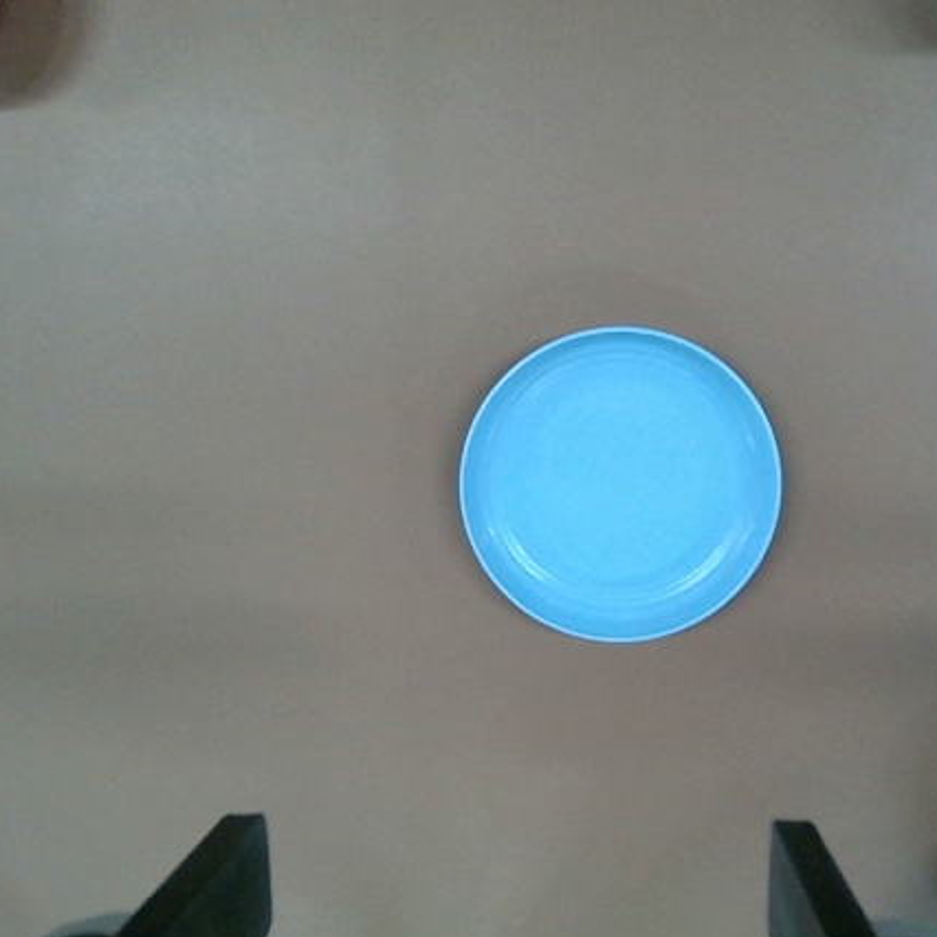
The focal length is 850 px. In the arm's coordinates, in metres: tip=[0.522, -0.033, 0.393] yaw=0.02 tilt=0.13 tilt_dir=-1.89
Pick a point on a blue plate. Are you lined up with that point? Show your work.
Blue plate: at (619, 460)
Going straight down, the gripper lands at: (586, 481)
Gap right in the picture ≈ 0.020 m
Gap up in the picture ≈ 0.013 m
Picture right, in the arm's axes = (cos(yaw), sin(yaw)) = (cos(0.02), sin(0.02)) = (1.000, 0.020)
Picture up, in the arm's axes = (-sin(yaw), cos(yaw)) = (-0.020, 1.000)
Move = gap right × picture right + gap up × picture up = 0.020 × (1.000, 0.020) + 0.013 × (-0.020, 1.000) = (0.020, 0.013) m
Goal = tip + move = (0.522, -0.033) + (0.020, 0.013) = (0.542, -0.020) m
Length of the move = √(0.020² + 0.013²) = 0.024 m
Lined up (within 0.02 m)? 0.024 ≥ 0.02, so no
